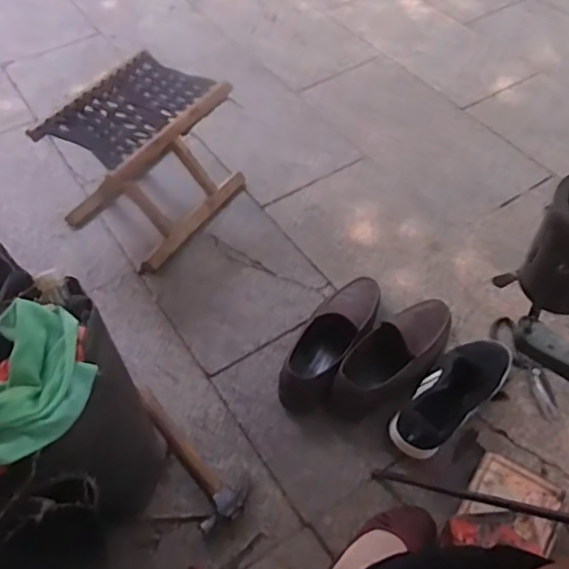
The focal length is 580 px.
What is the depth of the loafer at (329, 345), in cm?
99.5
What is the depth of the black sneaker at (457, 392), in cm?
91.3
